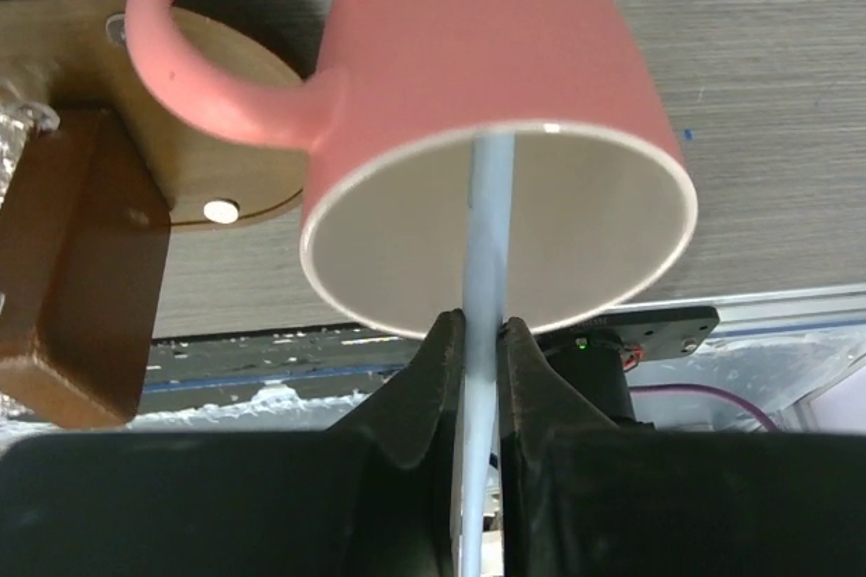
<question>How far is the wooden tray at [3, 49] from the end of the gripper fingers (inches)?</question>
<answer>5.6 in</answer>
